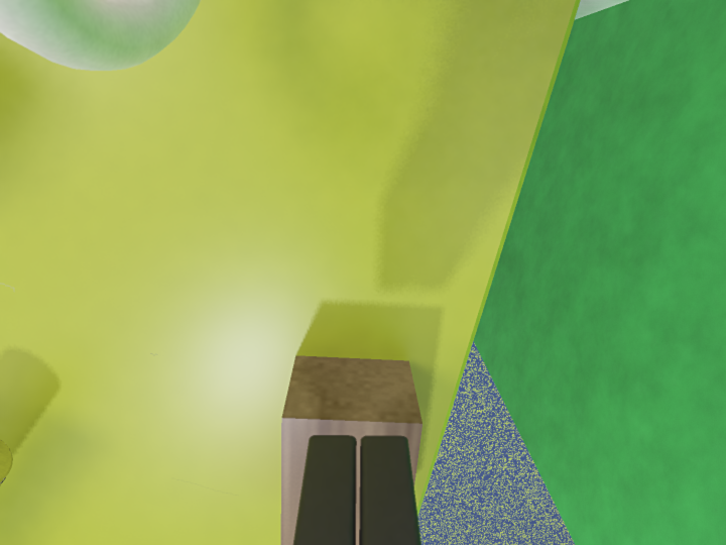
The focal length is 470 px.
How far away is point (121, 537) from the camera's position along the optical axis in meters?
0.174

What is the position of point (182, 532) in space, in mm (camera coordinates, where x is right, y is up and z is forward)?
(-67, -97, 174)

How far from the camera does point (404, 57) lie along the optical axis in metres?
0.119

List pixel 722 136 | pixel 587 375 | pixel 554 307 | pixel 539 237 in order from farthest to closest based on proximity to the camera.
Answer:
1. pixel 539 237
2. pixel 554 307
3. pixel 587 375
4. pixel 722 136

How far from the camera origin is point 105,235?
134mm

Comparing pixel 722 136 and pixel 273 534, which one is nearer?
pixel 273 534

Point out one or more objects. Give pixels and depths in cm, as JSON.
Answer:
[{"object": "block", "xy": [343, 410], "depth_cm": 12.4}]

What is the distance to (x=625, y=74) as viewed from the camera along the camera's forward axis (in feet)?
2.244

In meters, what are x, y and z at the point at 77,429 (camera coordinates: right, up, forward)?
(-0.096, -0.053, 0.157)

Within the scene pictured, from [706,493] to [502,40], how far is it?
498mm

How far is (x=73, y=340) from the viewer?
146 mm

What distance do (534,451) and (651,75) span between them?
575 mm

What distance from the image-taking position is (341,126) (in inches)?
4.92

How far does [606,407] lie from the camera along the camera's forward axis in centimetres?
59.4

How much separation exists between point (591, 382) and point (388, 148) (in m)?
0.619

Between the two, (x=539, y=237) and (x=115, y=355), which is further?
(x=539, y=237)

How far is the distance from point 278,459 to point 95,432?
0.062m

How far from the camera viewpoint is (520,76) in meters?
0.122
